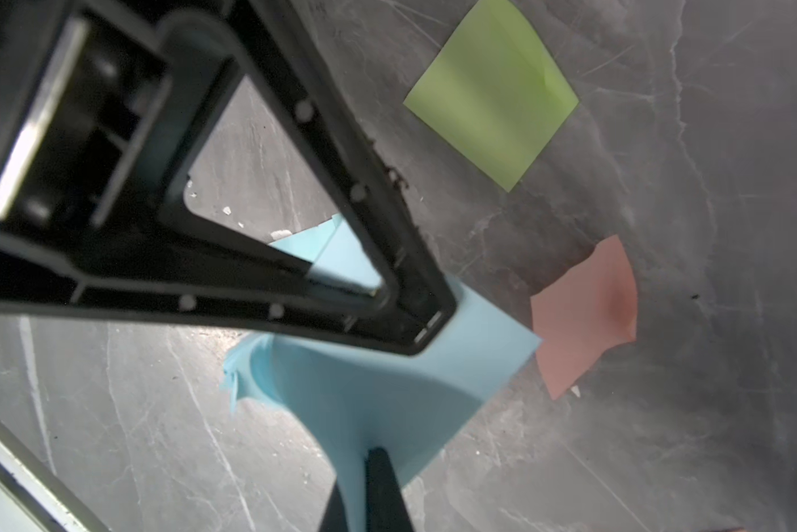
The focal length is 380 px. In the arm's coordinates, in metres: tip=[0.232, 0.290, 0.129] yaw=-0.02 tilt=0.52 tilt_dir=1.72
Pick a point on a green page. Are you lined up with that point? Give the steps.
Green page: at (493, 95)
Where the gripper would land: (375, 363)
Offset right in the image ~ 0.062 m
Offset up in the image ~ 0.137 m
Image right, in the arm's axes = (cos(yaw), sin(yaw)) = (cos(-0.02), sin(-0.02)) = (1.000, -0.020)
Image up, in the arm's axes = (-sin(yaw), cos(yaw)) = (0.020, 1.000)
Move = offset right * image right + offset up * image up = 0.062 * (1.000, -0.020) + 0.137 * (0.020, 1.000) = (0.065, 0.136) m
New position = tip + move = (0.232, 0.290) + (0.065, 0.136) = (0.297, 0.426) m
Length of the move = sqrt(0.065**2 + 0.136**2) = 0.151 m
Lined up (within 0.02 m)? 0.151 >= 0.02, so no
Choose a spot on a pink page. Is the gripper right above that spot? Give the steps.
Pink page: at (584, 310)
Where the gripper would land: (375, 363)
Offset right in the image ~ 0.110 m
Offset up in the image ~ 0.029 m
Image right, in the arm's axes = (cos(yaw), sin(yaw)) = (cos(-0.02), sin(-0.02)) = (1.000, -0.020)
Image up, in the arm's axes = (-sin(yaw), cos(yaw)) = (0.020, 1.000)
Move = offset right * image right + offset up * image up = 0.110 * (1.000, -0.020) + 0.029 * (0.020, 1.000) = (0.111, 0.027) m
New position = tip + move = (0.232, 0.290) + (0.111, 0.027) = (0.343, 0.317) m
Length of the move = sqrt(0.111**2 + 0.027**2) = 0.114 m
Lined up (within 0.02 m)? 0.114 >= 0.02, so no
